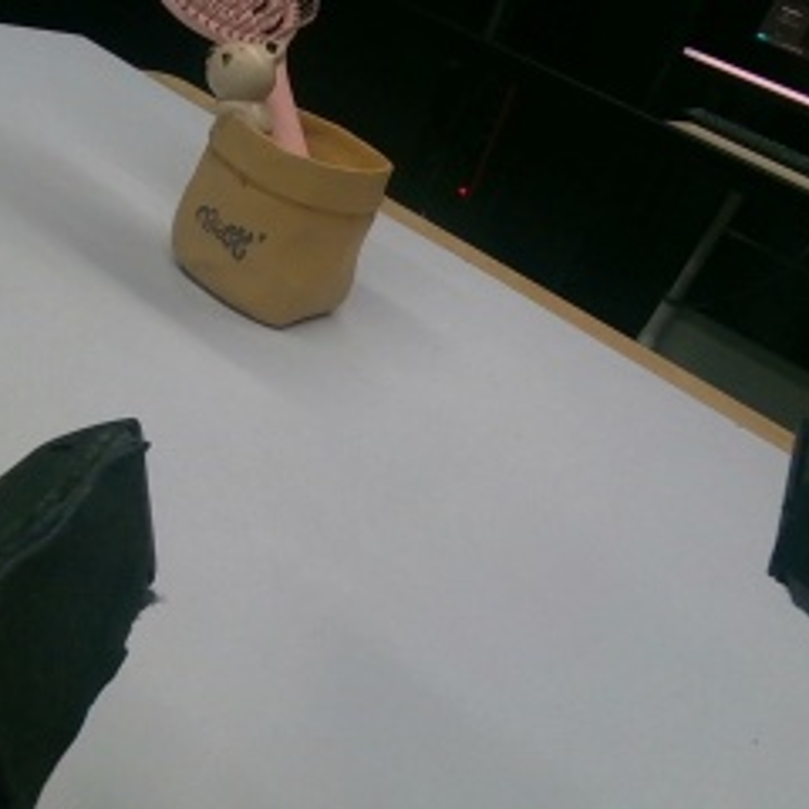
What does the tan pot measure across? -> 0.076 m
